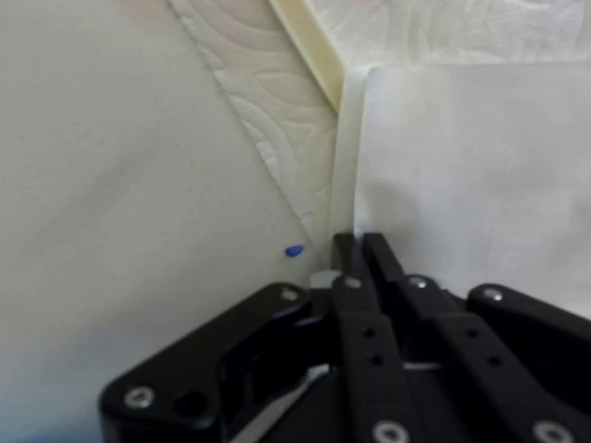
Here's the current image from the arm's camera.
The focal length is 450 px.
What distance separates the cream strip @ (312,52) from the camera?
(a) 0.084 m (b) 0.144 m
(b)
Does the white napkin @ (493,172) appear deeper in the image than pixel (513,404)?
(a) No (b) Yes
(b)
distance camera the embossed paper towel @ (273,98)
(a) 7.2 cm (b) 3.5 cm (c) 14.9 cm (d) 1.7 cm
(c)
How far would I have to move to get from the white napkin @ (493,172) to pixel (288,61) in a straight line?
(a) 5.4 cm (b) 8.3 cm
(b)
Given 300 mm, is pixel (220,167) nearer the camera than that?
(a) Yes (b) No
(a)
